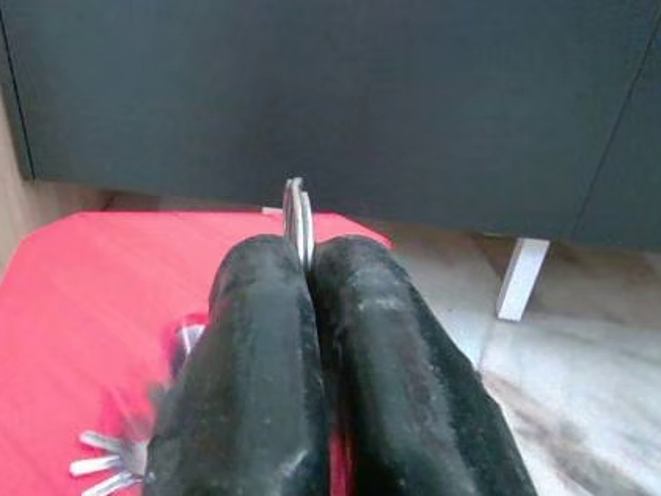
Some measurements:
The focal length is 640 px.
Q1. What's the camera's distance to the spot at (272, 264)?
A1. In camera coordinates, the spot at (272, 264) has a depth of 7.7 cm.

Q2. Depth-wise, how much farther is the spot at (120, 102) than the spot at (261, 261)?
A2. How much farther the spot at (120, 102) is than the spot at (261, 261) from the camera: 76.6 cm.

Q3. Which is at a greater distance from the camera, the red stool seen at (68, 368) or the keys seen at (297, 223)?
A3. Out of the red stool seen at (68, 368) and the keys seen at (297, 223), the one further from the camera is the red stool.

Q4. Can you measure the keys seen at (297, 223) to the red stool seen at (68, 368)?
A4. The red stool seen at (68, 368) lies at a distance from the keys seen at (297, 223) of about 28.8 cm.

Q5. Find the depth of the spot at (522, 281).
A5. The distance from the camera to the spot at (522, 281) is 105.0 cm.

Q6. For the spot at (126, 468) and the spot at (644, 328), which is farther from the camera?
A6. Measured from the camera, the farther of the spot at (126, 468) and the spot at (644, 328) is the spot at (644, 328).

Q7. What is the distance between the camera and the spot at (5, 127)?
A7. The spot at (5, 127) is at a depth of 86.0 cm.

